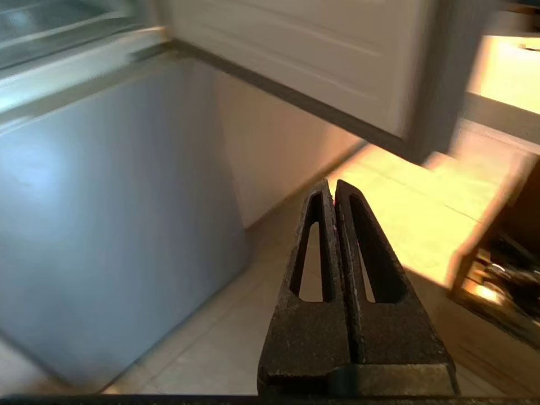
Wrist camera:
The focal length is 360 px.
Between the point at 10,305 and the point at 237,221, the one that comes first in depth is the point at 10,305.
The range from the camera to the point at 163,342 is 1118 mm.
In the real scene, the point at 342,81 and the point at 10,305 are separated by 735 mm, point to point.
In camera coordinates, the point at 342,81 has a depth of 480 mm.
